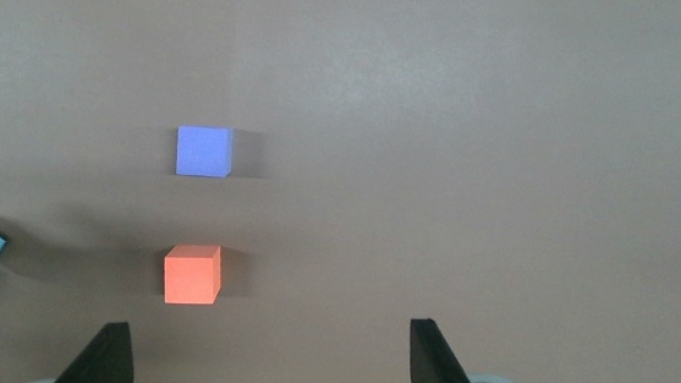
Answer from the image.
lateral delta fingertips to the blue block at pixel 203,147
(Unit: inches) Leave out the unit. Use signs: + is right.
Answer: -4
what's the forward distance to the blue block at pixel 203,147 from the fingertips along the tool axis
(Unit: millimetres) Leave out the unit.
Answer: 421
